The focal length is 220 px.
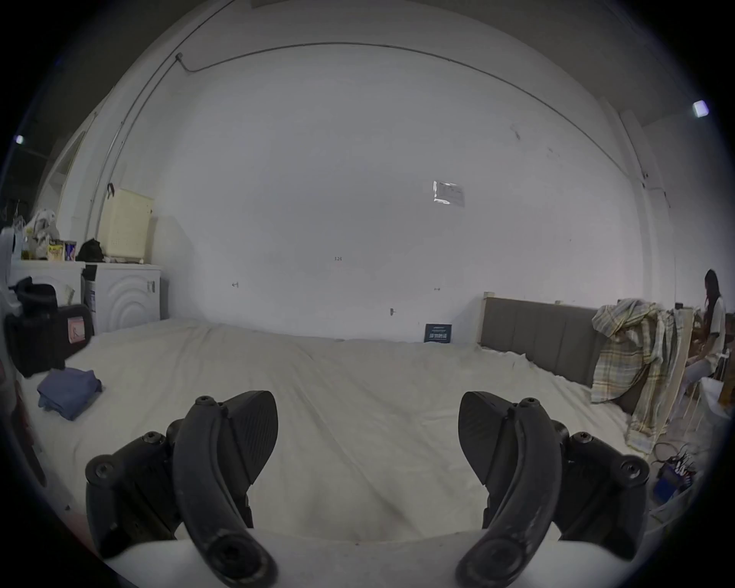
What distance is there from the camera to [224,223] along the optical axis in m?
1.164

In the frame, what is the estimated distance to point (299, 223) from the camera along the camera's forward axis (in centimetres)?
120.4

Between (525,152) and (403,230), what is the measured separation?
4.813 ft

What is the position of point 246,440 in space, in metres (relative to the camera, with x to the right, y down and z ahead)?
(-0.050, 0.060, 0.067)

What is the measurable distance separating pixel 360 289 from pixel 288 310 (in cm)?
43.7

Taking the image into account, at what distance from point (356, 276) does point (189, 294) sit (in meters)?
1.167

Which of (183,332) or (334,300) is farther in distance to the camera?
(334,300)

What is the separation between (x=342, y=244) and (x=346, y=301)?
32.9 centimetres

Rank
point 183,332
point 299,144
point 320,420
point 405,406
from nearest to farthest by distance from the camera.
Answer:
1. point 320,420
2. point 405,406
3. point 183,332
4. point 299,144

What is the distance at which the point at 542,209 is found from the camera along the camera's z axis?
1335 mm

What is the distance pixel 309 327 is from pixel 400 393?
780 mm

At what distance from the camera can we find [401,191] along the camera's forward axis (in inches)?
49.02

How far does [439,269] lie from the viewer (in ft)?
4.219

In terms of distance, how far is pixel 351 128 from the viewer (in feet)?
3.908

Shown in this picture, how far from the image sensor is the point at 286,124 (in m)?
1.149

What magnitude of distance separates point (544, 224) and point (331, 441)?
2.018 m

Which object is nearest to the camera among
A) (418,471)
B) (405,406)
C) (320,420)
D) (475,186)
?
(418,471)

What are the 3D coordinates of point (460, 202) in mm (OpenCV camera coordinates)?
(619, -610, 1278)

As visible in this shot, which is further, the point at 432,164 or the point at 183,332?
the point at 432,164

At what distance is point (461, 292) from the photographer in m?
1.302

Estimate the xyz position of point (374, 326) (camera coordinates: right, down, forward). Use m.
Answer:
(0.044, 0.191, 1.268)

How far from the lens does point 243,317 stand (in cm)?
120.1

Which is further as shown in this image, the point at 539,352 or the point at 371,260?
the point at 371,260
